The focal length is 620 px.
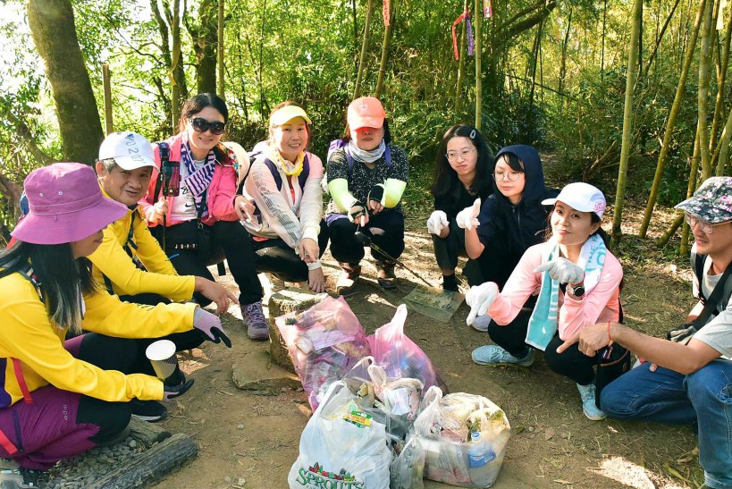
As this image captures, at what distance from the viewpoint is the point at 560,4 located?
7.91 meters

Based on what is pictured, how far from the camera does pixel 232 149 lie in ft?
12.2

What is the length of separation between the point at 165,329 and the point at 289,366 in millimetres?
802

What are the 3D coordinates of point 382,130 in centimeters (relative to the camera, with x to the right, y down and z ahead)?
(11, -76, 414)

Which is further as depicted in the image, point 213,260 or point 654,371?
point 213,260

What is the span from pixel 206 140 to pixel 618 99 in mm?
4498

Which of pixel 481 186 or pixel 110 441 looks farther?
pixel 481 186

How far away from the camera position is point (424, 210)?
19.7 feet

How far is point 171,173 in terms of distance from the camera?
138 inches

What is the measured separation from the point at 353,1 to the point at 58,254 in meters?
5.42

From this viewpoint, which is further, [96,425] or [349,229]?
[349,229]

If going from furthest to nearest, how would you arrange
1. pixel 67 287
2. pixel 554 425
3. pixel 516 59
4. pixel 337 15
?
pixel 516 59
pixel 337 15
pixel 554 425
pixel 67 287

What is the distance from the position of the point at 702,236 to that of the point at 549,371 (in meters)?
1.26

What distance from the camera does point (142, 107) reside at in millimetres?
11127

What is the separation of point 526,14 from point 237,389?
247 inches

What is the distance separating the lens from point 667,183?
18.5 feet

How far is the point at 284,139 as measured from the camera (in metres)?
3.76

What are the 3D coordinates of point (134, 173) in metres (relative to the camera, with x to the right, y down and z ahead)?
(-1.08, -0.33, 2.92)

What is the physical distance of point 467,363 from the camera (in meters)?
3.49

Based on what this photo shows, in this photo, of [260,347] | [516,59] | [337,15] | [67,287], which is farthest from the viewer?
[516,59]

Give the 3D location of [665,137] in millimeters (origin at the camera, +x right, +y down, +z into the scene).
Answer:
(2073, -742, 4236)

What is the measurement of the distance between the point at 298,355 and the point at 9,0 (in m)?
6.42

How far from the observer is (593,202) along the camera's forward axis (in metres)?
2.73
